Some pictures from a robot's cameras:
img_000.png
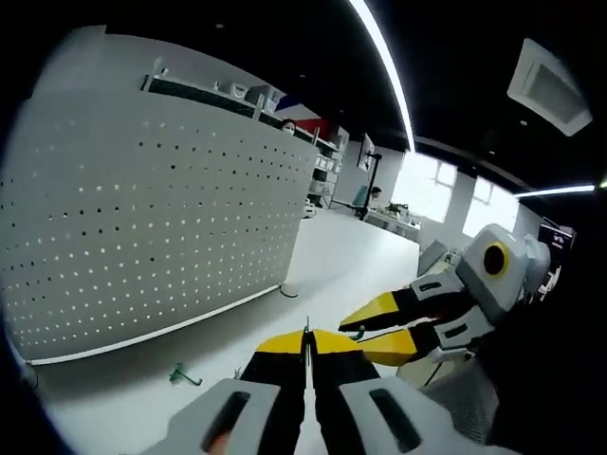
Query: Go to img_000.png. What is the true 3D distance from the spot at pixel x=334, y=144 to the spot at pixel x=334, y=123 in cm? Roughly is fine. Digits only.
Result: 61
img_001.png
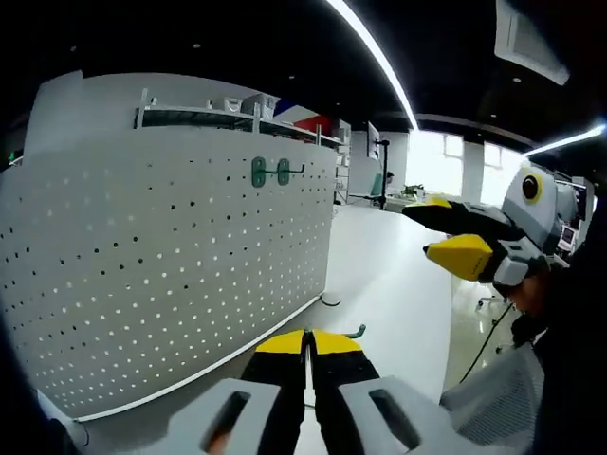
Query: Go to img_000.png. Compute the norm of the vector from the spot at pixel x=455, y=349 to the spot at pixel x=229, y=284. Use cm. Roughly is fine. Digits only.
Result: 38
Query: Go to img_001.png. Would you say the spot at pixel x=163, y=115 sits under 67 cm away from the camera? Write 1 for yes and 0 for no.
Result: 0
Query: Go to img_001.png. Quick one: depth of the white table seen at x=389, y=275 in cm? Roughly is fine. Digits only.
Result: 64
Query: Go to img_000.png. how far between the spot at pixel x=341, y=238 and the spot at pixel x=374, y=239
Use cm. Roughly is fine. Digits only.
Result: 32
